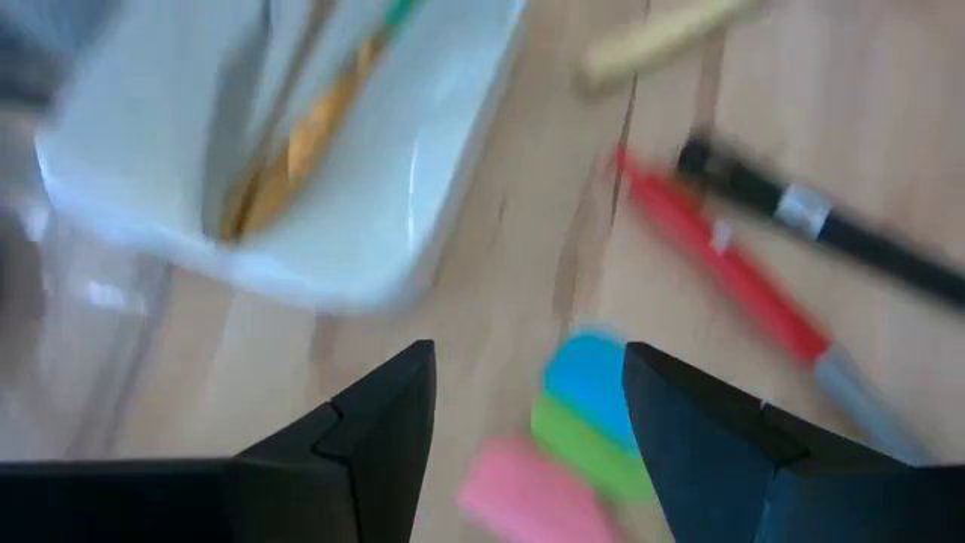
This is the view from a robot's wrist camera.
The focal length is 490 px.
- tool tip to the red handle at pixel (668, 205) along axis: 13.2cm
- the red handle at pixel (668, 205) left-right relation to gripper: right
